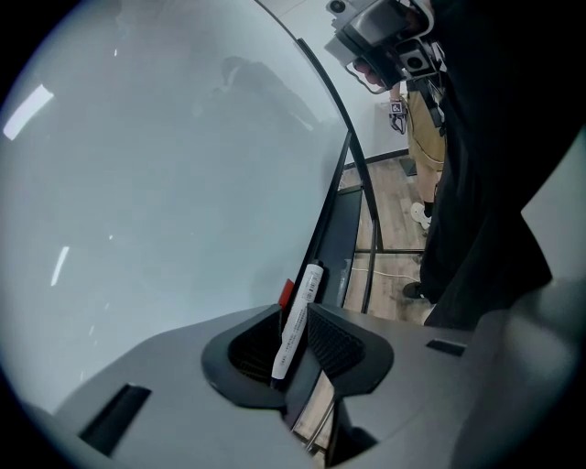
<question>Do you think point x=345, y=116 or point x=408, y=267 is closer to the camera? Use a full sentence.</question>
<answer>Between point x=345, y=116 and point x=408, y=267, the one more in the foreground is point x=345, y=116.</answer>
<question>What is the depth value of the black ledge seen at x=331, y=229? Use a full sentence.</question>
<answer>In this image, the depth of the black ledge seen at x=331, y=229 is roughly 163 mm.</answer>
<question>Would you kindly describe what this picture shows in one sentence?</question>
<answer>A gripper with black ribbed fingertips is around a white marker at the tray of a glossy whiteboard, while a person in dark clothing stands to the right holding a grey device above a wood-look floor.</answer>
<question>Along the viewing direction, how far away is the wooden floor seen at x=389, y=206? Use a full sentence.</question>
<answer>The depth of the wooden floor seen at x=389, y=206 is 1132 mm.</answer>
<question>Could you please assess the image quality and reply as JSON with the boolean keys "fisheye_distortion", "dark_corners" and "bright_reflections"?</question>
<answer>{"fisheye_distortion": true, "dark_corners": true, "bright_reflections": true}</answer>
<question>Of point x=266, y=202 and point x=222, y=235, which sits deeper in the scene? Use a full sentence.</question>
<answer>Checking point x=266, y=202 against point x=222, y=235, the farther from the camera turns out to be point x=266, y=202.</answer>
